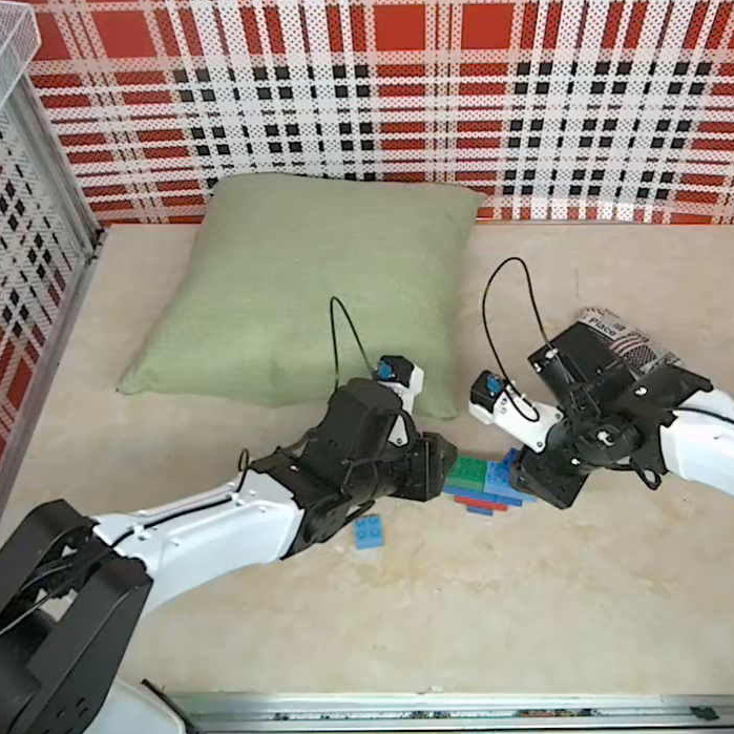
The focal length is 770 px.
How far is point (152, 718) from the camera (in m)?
0.598
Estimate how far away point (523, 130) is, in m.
1.163
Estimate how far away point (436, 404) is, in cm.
91.9
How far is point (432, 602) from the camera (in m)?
0.870
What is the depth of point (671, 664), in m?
0.829
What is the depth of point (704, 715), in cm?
81.5
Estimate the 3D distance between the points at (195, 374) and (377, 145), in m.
0.452
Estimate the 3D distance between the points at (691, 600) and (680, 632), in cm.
4.3
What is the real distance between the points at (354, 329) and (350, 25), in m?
0.450
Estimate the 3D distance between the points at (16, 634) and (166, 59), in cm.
79.7
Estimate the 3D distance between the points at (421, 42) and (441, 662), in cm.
76.7
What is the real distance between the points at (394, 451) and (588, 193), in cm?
66.0
